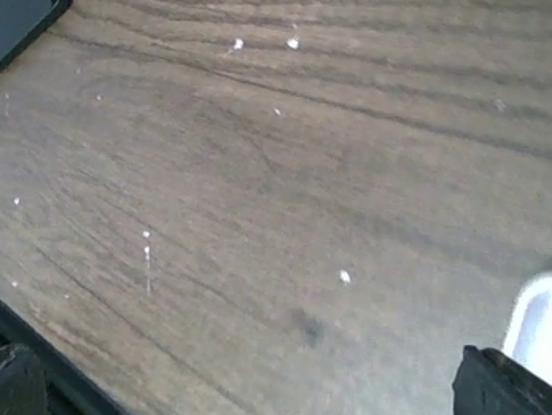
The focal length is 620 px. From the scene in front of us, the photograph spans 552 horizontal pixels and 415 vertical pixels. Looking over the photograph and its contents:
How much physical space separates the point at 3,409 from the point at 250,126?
213 millimetres

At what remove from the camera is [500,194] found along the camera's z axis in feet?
0.69

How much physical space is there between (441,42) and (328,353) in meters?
0.13

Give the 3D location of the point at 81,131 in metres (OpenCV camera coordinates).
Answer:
(-0.117, -0.046, 0.366)

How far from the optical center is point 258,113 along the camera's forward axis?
0.916ft

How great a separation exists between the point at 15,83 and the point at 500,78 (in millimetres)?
338

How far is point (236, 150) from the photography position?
287 millimetres

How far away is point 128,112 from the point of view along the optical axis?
1.112 feet

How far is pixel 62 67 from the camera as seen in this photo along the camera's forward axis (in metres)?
0.38

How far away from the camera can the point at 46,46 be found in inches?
15.64

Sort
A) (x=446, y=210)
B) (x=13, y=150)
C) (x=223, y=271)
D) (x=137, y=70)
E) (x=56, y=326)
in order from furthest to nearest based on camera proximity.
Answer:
(x=13, y=150) > (x=56, y=326) > (x=137, y=70) > (x=223, y=271) > (x=446, y=210)

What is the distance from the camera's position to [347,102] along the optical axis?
9.84 inches

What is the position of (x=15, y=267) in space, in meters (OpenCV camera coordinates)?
(-0.174, 0.040, 0.408)

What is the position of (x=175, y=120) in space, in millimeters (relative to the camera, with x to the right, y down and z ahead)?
(-51, -45, 314)

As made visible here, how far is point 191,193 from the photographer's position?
0.998ft

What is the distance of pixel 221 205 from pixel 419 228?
9.9 cm

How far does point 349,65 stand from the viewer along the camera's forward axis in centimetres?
25.0

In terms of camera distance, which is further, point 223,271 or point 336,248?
point 223,271

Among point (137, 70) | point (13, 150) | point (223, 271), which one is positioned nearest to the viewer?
point (223, 271)

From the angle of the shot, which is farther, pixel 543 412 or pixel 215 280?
pixel 215 280

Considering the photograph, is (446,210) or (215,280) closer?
(446,210)

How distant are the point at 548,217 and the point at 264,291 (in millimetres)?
120

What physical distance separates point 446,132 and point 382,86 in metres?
0.03
